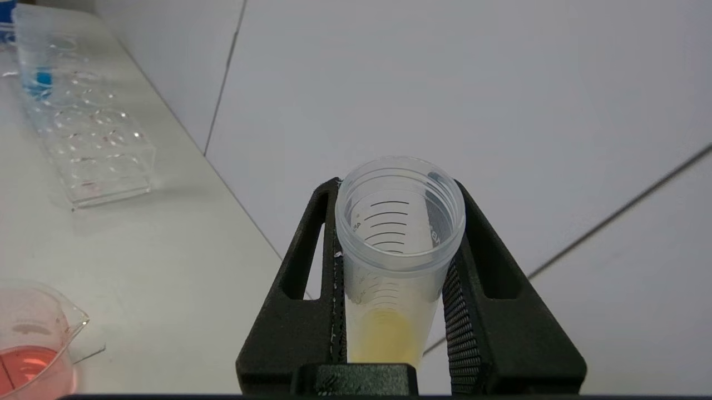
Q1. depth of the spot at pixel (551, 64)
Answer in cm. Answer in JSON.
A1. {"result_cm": 23.2}

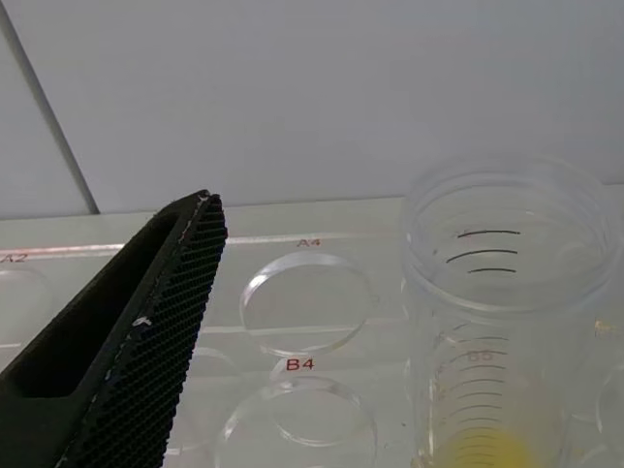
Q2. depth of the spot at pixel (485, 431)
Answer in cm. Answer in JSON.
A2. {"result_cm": 14.3}

